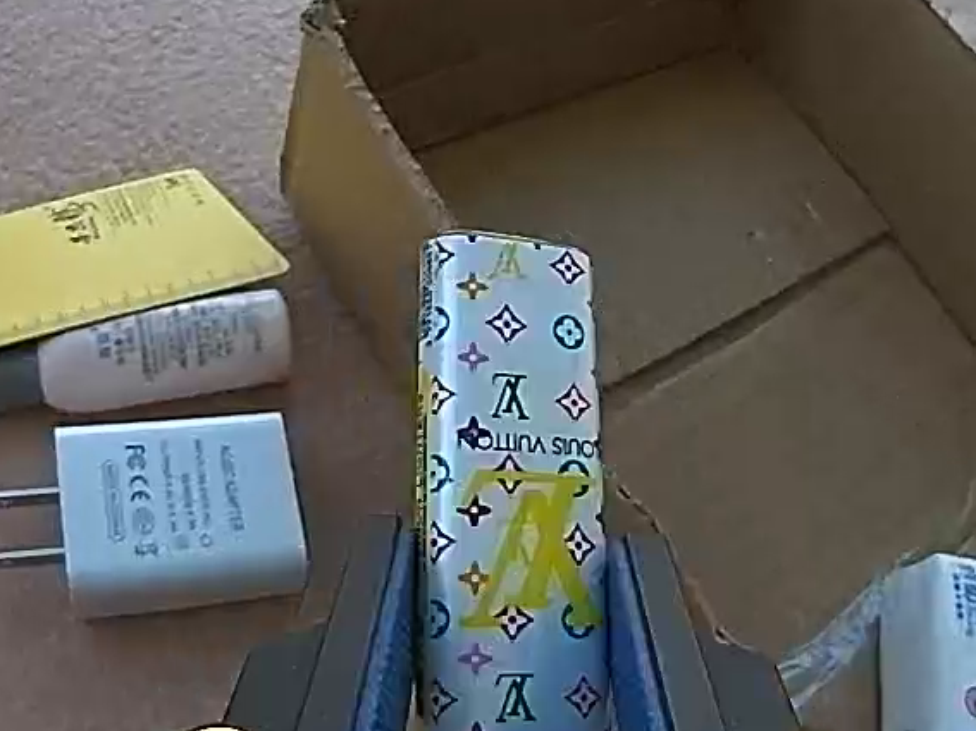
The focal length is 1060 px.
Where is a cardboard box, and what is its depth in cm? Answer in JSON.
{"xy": [864, 286], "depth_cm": 29.1}
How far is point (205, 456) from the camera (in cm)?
19.6
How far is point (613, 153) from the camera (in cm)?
29.0
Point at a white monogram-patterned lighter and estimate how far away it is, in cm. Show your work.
Pixel: (510, 403)
Opposite edges: (420, 571), (603, 571)
Span in pixels = 603 - 420 = 183 px
True span ≈ 2.0 cm
Depth = focal length * true span / span in pixels = 1060 * 2.0 / 183 = 11.6 cm
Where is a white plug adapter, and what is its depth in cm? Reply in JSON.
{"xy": [166, 511], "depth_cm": 18.8}
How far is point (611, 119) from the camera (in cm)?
29.8
